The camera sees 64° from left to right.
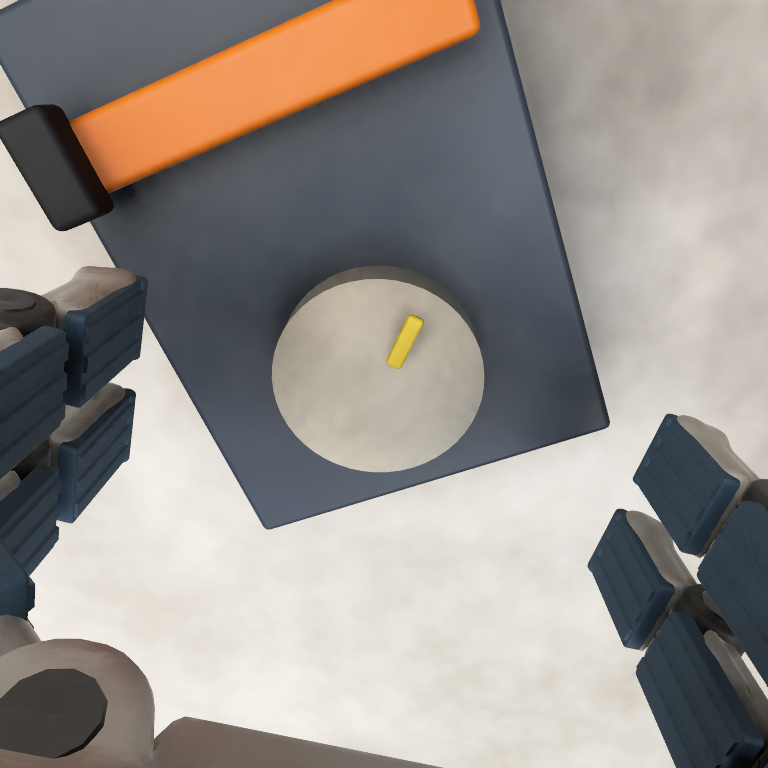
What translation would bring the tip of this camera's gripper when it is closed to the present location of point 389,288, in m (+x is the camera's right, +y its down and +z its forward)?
(0.000, -0.035, -0.004)

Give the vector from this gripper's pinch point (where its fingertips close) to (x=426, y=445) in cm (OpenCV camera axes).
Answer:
(1.0, 0.4, 0.9)

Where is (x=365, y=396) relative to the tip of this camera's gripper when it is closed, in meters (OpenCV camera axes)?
(-0.006, -0.009, 0.000)

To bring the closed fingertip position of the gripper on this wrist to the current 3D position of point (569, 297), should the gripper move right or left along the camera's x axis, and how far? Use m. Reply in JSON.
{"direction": "right", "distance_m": 0.047}

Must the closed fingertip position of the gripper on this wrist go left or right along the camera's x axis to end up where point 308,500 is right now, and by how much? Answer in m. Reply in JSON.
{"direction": "left", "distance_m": 0.024}

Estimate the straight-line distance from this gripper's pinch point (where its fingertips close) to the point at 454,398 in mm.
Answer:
18

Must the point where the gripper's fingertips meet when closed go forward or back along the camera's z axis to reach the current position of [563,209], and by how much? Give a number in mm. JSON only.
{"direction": "forward", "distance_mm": 45}

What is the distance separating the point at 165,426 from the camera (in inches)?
9.07

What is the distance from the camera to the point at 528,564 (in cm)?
25.3

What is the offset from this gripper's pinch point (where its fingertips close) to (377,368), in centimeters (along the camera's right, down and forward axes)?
(-0.3, -1.6, -0.4)

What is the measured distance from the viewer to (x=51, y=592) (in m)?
0.267

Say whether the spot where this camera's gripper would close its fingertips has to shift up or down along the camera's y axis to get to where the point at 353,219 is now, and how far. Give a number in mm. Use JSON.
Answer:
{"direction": "up", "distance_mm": 53}

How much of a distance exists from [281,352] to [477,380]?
0.161 ft

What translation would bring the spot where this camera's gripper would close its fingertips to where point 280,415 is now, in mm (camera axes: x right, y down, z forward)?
(-31, -3, 28)

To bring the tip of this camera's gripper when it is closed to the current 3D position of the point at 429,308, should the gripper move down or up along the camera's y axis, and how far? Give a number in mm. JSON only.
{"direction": "up", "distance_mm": 30}

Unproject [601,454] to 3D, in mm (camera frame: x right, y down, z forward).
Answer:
(81, 26, 230)

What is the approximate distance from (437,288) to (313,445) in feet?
0.170

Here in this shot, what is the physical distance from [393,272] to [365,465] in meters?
0.051

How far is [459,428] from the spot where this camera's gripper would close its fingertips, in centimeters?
2.1

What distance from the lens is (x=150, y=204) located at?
152 mm
